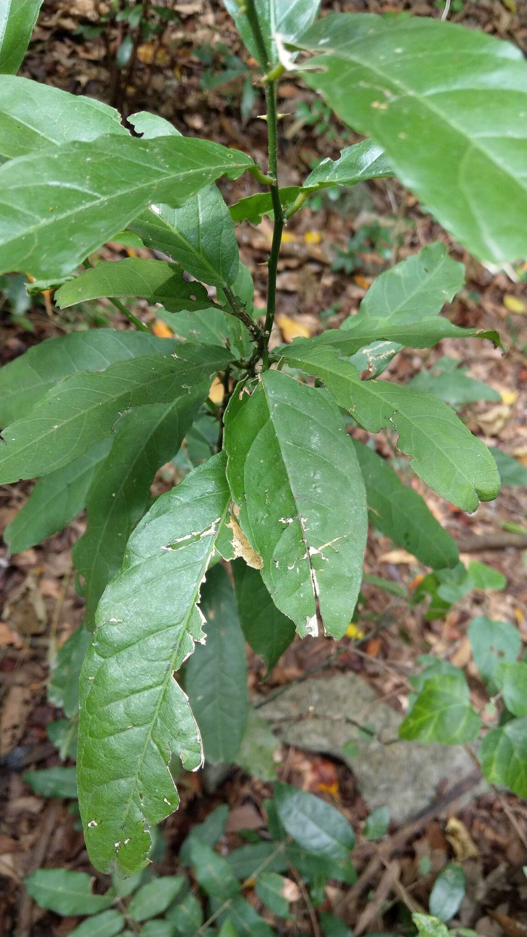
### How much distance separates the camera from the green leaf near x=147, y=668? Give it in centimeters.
Around 29.3 cm.

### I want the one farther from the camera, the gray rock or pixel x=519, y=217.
The gray rock.

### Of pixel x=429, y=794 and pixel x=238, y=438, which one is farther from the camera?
Pixel x=429, y=794.

